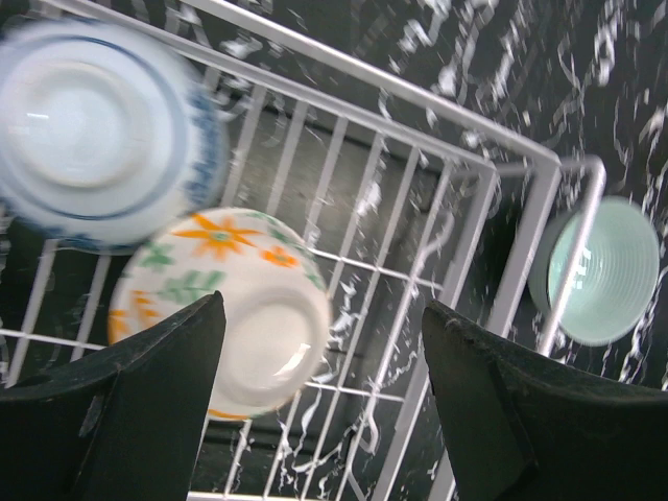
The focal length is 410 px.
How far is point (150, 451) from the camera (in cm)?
8.8
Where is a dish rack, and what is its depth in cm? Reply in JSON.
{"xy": [541, 193], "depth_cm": 22.2}
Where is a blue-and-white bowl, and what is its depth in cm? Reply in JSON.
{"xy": [115, 138], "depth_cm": 16.4}
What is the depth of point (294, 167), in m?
0.288
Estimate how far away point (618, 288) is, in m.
0.338
